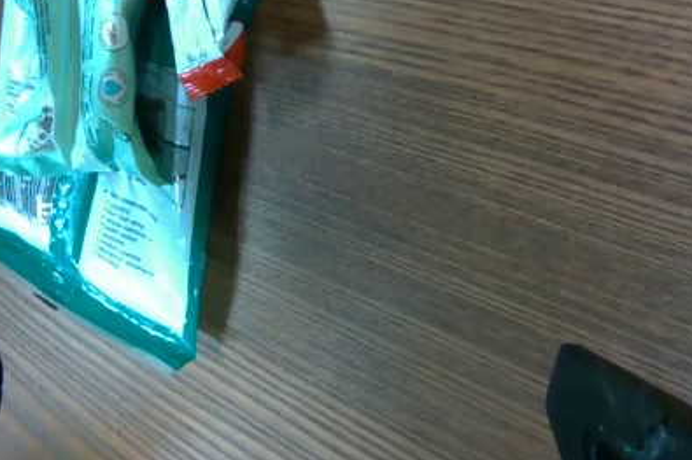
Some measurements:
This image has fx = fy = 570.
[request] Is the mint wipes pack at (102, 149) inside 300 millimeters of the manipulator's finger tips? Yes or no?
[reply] yes
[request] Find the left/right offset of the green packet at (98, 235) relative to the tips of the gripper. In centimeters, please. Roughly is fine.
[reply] It's 8 centimeters left.
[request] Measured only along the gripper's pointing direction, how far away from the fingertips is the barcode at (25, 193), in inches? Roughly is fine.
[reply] It's 6 inches.
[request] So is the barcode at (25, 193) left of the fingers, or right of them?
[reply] For the barcode at (25, 193), it's left.
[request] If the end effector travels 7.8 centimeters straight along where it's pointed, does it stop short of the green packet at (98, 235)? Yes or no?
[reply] yes
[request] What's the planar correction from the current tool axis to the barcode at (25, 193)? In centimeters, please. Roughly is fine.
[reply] You'd move 12 centimeters left and 5 centimeters down.
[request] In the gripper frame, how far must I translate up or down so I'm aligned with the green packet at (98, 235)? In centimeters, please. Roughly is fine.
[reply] Shift 6 centimeters down.
